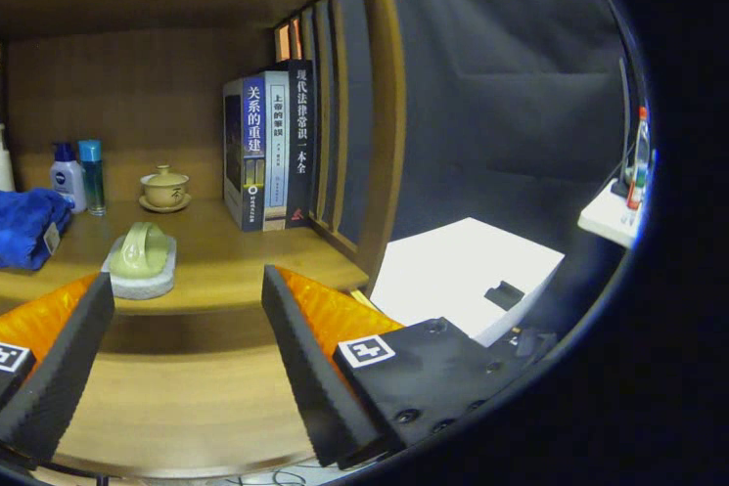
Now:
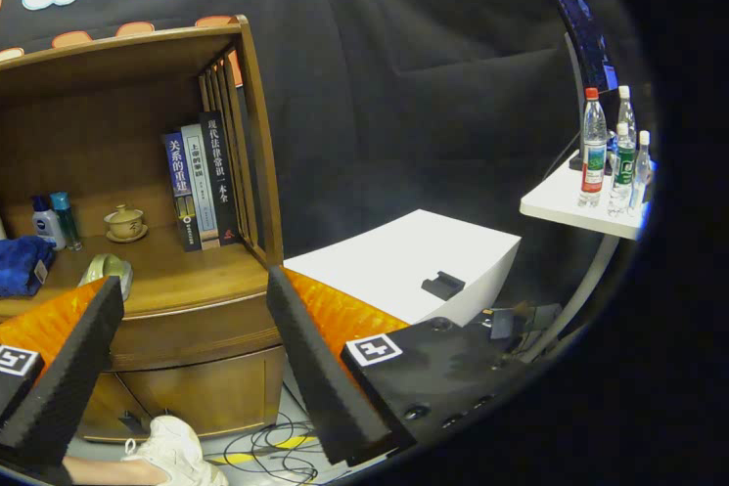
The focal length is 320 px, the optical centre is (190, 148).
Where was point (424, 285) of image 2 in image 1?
[487, 293]
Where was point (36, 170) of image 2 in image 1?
[65, 114]
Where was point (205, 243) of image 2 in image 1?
[267, 222]
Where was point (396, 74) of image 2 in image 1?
[457, 74]
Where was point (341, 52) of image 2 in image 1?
[402, 44]
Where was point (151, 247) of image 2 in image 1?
[192, 223]
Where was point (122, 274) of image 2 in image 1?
[166, 252]
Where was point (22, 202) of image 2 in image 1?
[42, 151]
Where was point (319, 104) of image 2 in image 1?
hidden
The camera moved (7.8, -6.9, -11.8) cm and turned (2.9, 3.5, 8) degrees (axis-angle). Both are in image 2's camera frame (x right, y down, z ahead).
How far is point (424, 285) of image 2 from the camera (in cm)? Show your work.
Match in image 1: (487, 293)
Lens distortion: too large to triangulate
Depth by eye ≈ 42.5 cm
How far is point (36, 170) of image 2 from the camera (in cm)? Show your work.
Match in image 1: (65, 114)
Lens distortion: too large to triangulate
Depth by eye ≈ 71.3 cm
